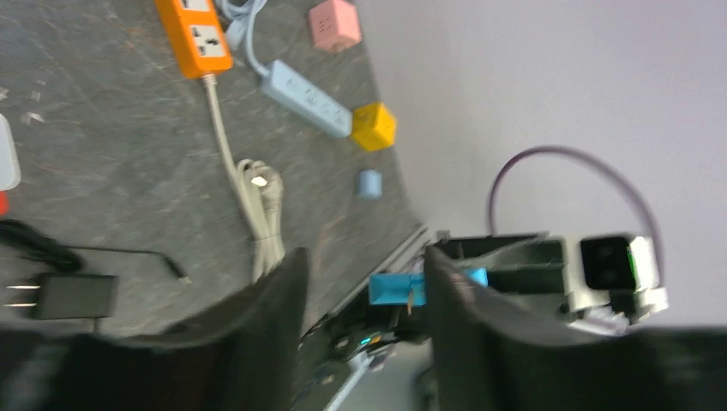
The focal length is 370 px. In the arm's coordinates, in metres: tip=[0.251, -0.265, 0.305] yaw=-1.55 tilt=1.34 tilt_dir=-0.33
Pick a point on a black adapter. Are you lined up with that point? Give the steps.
Black adapter: pixel (74, 295)
Spot straight below the gripper: (94, 281)
Offset right in the image ≈ -0.011 m
Offset up in the image ≈ -0.011 m
Image right, in the arm's axes = (cos(yaw), sin(yaw)) = (cos(-1.55), sin(-1.55)) = (0.021, -1.000)
Image up, in the arm's axes = (-sin(yaw), cos(yaw)) = (1.000, 0.021)
Move = offset right × image right + offset up × image up = -0.011 × (0.021, -1.000) + (-0.011) × (1.000, 0.021) = (-0.011, 0.011) m
New position = tip + move = (0.251, -0.265) + (-0.011, 0.011) = (0.240, -0.254) m
Length of the move = √((-0.011)² + 0.011²) = 0.016 m
Lined up (within 0.02 m)? 0.016 < 0.02, so yes
